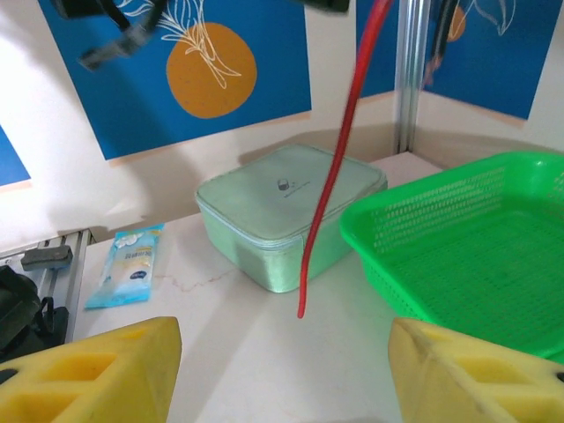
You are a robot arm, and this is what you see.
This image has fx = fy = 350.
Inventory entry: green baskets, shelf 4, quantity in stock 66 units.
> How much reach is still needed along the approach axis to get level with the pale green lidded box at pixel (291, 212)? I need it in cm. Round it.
36
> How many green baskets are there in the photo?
There is one green basket.
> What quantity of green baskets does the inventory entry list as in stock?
The entry lists 66 units in stock.
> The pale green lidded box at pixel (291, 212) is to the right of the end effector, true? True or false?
true
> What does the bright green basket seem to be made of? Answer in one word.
Plastic
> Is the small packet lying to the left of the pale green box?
Yes, it is.
